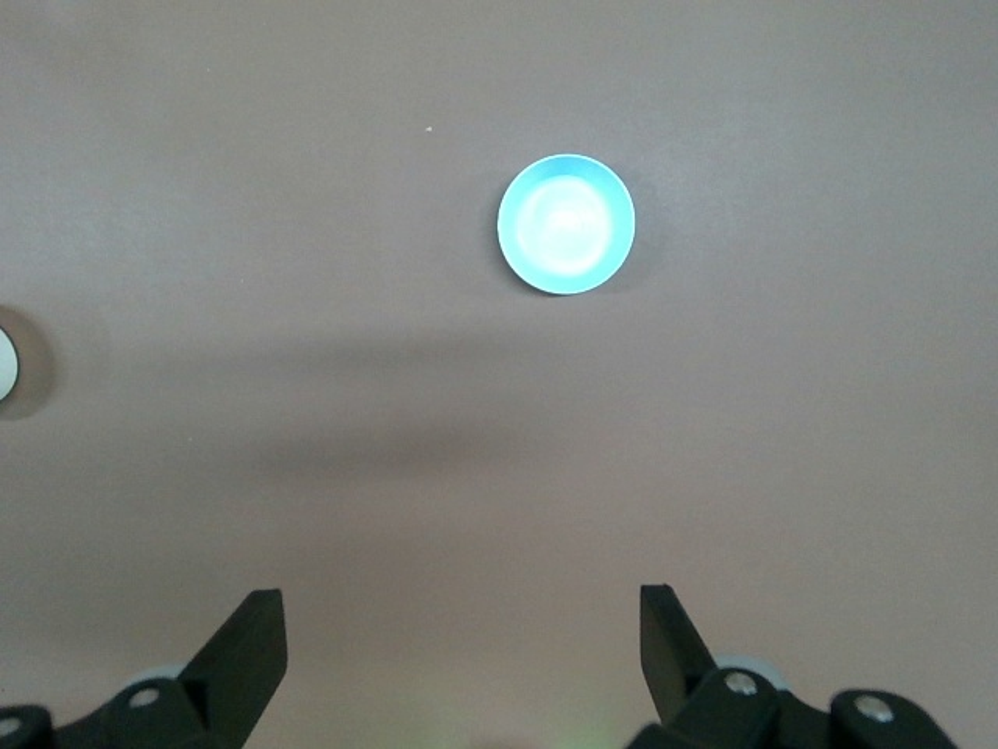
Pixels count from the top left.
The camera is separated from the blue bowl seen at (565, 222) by 56.5 cm.
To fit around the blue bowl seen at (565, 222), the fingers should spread 12.6 cm.
